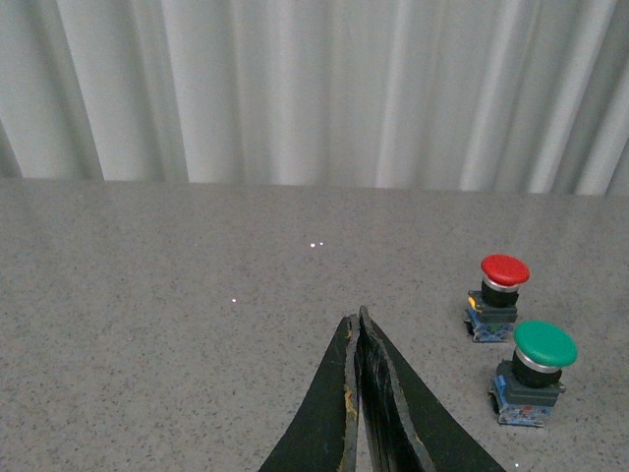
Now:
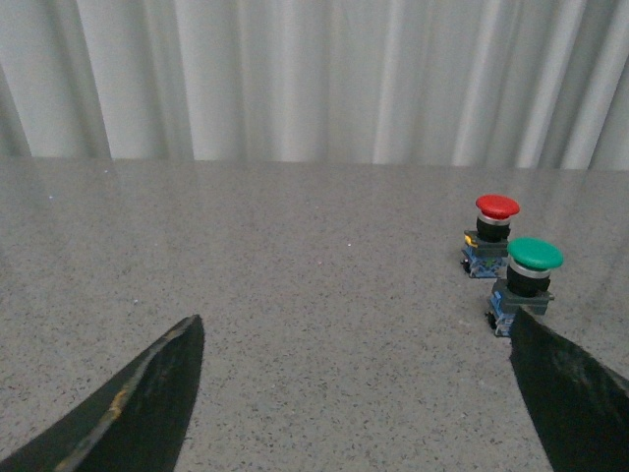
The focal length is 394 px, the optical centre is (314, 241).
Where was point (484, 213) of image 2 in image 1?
[490, 279]
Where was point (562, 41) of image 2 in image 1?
[581, 62]
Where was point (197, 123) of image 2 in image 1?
[190, 146]
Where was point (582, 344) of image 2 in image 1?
[594, 439]
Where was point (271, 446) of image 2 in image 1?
out of view
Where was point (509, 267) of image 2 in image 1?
[515, 354]
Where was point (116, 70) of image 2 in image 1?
[106, 92]
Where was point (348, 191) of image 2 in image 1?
[347, 223]
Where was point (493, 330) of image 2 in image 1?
[497, 416]
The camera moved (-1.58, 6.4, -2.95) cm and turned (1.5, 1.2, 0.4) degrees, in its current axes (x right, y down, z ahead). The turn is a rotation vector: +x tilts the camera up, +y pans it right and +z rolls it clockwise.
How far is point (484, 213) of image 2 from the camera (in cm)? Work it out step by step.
Match in image 1: (490, 279)
Lens distortion: small
With the camera's turn undone = (490, 279) rotated by (-1.5, -1.2, -0.4) degrees = (481, 288)
Shift in y = 288 − 213 = 75 px
Pixels from centre = 288 − 241 = 47 px
Depth = (focal length × move down − pixels from centre × move ahead) / shift = (394 × 6.4 − 47 × (-2.95)) / 75 = (2521.6 − (-138.65)) / 75 = 2660.25 / 75 = 35.5 cm
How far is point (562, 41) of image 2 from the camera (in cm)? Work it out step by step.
Match in image 1: (581, 62)
Lens distortion: small
With the camera's turn undone = (581, 62) rotated by (-1.5, -1.2, -0.4) degrees = (565, 75)
Shift in y = 75 − 41 = 34 px
Pixels from centre = 75 − 241 = -166 px
Depth = (focal length × move down − pixels from centre × move ahead) / shift = (394 × 6.4 − (-166) × (-2.95)) / 34 = (2521.6 − 489.7) / 34 = 2031.9 / 34 = 59.8 cm
